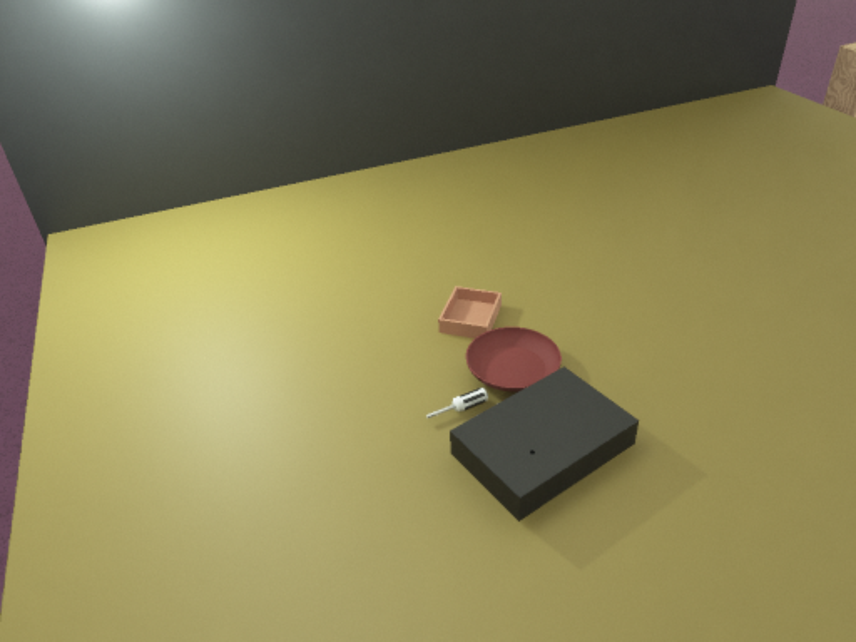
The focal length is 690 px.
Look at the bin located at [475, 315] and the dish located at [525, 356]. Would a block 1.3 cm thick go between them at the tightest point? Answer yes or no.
no
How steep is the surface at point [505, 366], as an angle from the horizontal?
0 degrees
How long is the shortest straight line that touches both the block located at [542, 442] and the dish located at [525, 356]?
0.7 cm
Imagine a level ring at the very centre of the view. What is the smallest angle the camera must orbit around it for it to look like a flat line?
37 degrees
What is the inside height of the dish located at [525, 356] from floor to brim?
2.0 cm
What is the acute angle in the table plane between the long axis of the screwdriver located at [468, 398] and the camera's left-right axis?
27 degrees
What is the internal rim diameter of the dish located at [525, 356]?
12.0 cm
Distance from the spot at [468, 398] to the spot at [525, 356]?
12.5 cm
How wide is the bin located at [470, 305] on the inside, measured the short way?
6.4 cm
